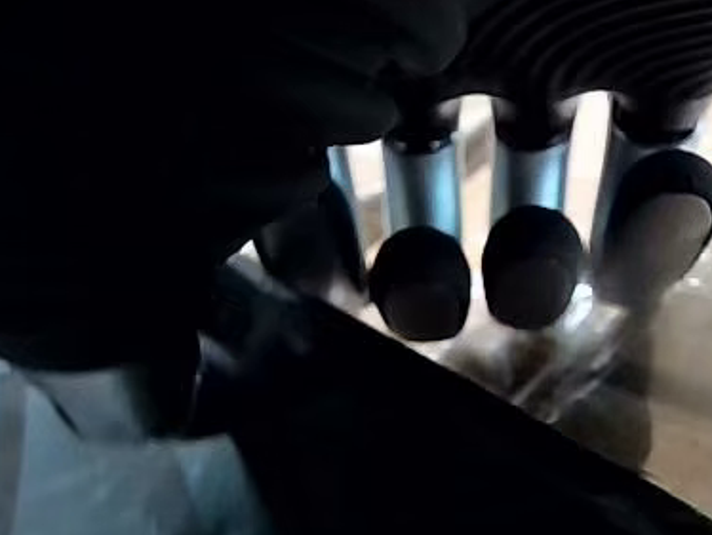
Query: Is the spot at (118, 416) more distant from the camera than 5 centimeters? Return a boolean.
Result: true
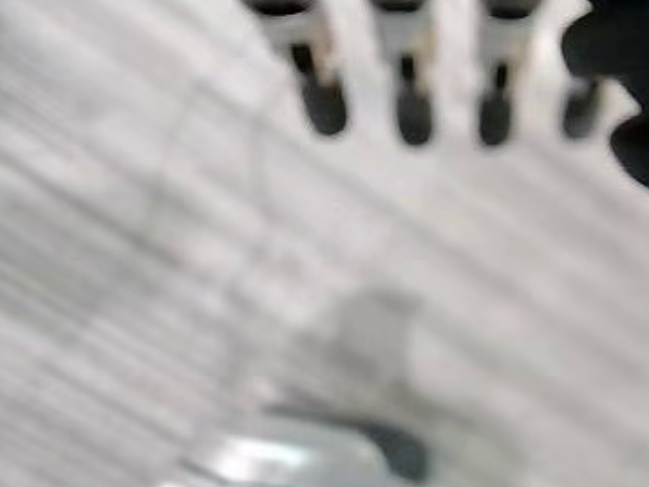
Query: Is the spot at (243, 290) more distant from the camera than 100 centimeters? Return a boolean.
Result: false
